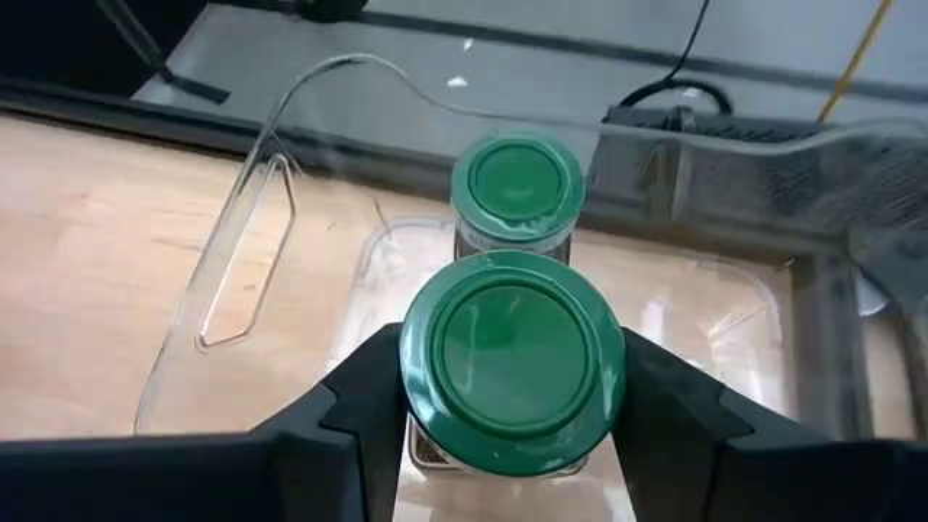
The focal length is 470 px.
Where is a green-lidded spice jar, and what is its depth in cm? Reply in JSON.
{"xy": [514, 342], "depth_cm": 8.4}
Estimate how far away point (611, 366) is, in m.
0.084
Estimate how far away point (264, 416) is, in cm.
23.6
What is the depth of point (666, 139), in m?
0.240
